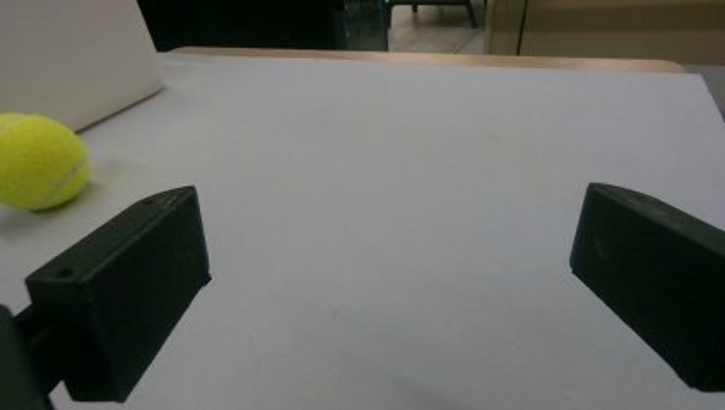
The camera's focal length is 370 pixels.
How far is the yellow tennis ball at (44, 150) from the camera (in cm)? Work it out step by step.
True size ≈ 6.3 cm
Opposite edges: (44, 117), (44, 207)
Size in pixels = 207 - 117 = 90 px
Depth = focal length × true size / size in pixels = 370 × 6.3 / 90 = 25.9 cm
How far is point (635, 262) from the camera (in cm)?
7.4
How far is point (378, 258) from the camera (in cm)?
19.4
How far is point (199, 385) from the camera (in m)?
0.150
